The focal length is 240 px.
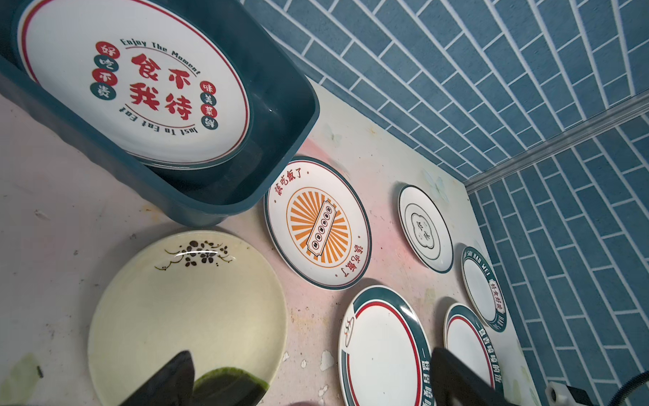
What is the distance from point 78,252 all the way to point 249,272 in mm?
135

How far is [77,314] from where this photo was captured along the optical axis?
0.156 meters

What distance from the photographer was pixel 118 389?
0.487ft

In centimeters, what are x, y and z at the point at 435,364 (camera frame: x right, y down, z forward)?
(4.0, 5.5, 8.6)

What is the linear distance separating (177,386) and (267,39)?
1.149 feet

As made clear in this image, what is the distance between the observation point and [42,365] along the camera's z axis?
0.136 metres

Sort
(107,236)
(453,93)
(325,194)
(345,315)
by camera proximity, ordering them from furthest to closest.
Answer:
(453,93)
(325,194)
(345,315)
(107,236)

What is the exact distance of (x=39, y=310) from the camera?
14.6 cm

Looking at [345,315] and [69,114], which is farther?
[345,315]

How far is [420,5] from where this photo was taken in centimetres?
43.5

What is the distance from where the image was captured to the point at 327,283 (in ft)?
0.965

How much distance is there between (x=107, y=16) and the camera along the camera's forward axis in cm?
24.3

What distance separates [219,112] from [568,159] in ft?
2.966

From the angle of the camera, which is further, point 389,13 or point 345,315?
point 389,13

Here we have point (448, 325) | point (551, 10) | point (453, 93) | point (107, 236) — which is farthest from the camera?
point (453, 93)

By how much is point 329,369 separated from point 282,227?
0.530 ft

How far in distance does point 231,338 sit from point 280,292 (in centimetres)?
6.0

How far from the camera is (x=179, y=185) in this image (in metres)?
0.238

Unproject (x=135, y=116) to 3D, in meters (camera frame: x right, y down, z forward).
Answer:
(-0.184, -0.078, 0.229)

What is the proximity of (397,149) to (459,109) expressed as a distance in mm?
175

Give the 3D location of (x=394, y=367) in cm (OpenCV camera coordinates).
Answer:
(9.6, 21.1, 32.4)

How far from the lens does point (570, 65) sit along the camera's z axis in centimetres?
55.4

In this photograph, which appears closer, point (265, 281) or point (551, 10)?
point (265, 281)
